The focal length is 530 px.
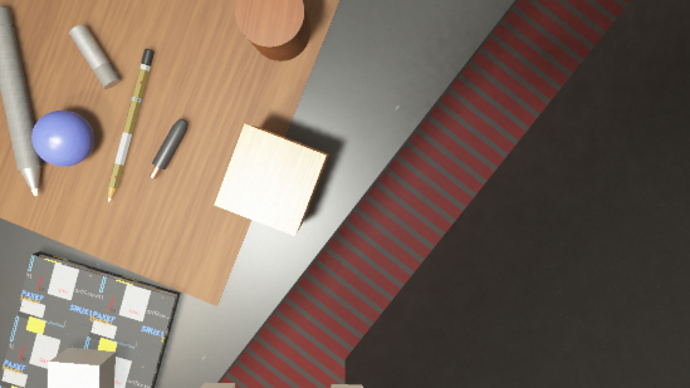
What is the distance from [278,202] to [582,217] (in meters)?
0.576

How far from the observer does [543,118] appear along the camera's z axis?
1.300 meters

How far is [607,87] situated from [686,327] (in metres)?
0.699

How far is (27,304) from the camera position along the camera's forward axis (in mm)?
422

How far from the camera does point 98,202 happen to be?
1.400 feet

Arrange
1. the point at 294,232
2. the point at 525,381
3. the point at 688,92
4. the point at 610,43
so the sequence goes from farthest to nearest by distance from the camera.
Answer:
the point at 610,43 → the point at 688,92 → the point at 525,381 → the point at 294,232

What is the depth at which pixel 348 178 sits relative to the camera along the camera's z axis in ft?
1.395

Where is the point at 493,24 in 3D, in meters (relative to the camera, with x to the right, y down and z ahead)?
(0.115, -0.132, 0.414)

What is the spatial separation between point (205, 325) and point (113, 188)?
133 millimetres

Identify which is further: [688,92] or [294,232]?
[688,92]

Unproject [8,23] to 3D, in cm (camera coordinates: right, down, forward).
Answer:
(-26.0, -13.2, 40.3)

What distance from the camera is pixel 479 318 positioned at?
0.863m

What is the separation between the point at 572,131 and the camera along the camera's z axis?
1066mm

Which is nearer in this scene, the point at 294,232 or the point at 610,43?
the point at 294,232

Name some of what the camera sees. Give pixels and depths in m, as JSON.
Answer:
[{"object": "book", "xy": [86, 322], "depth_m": 0.423}, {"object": "ball", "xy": [63, 138], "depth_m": 0.382}, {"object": "pencil", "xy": [130, 122], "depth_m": 0.414}, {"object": "plug", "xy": [169, 147], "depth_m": 0.411}, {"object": "cylinder", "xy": [273, 18], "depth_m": 0.355}, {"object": "battery", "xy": [94, 57], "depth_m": 0.403}]

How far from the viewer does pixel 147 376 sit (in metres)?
0.427

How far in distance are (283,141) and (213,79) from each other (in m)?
0.100

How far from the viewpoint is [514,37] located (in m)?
1.336
